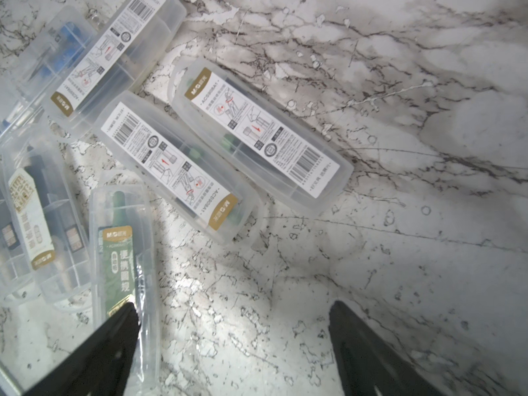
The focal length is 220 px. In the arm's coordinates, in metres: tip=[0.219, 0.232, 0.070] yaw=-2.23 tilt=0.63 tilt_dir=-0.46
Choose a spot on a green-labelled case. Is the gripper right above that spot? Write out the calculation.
Green-labelled case: pixel (119, 253)
Spot straight below the gripper: (246, 283)
Gap right in the image ≈ -0.086 m
Gap up in the image ≈ 0.019 m
Image right, in the arm's axes = (cos(yaw), sin(yaw)) = (cos(-2.23), sin(-2.23)) = (-0.612, -0.790)
Image up, in the arm's axes = (-sin(yaw), cos(yaw)) = (0.790, -0.612)
Move = gap right · image right + gap up · image up = -0.086 · (-0.612, -0.790) + 0.019 · (0.790, -0.612) = (0.068, 0.056) m
New position = tip + move = (0.219, 0.232) + (0.068, 0.056) = (0.287, 0.288) m
Length of the move = √(0.068² + 0.056²) = 0.088 m
Lined up (within 0.02 m)? 0.088 ≥ 0.02, so no
